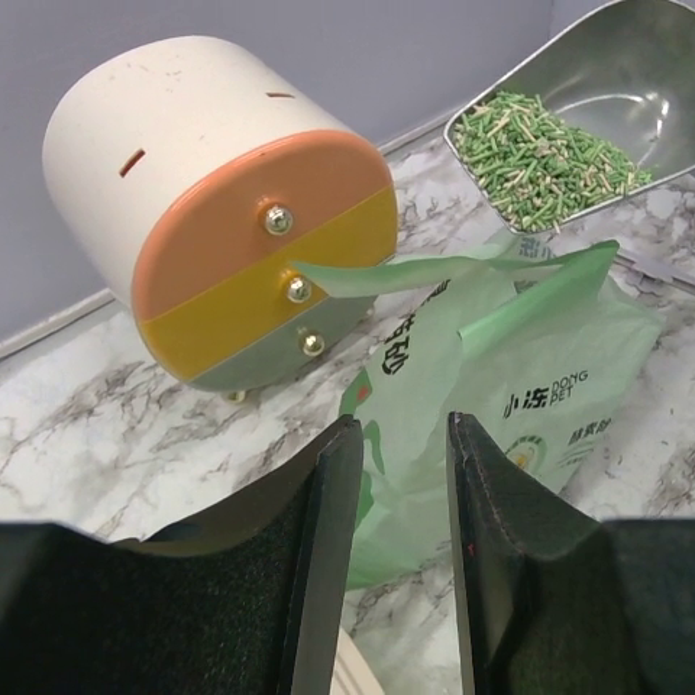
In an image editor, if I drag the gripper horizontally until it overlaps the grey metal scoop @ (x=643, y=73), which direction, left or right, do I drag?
right
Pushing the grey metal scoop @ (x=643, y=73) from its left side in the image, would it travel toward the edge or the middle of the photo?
the edge
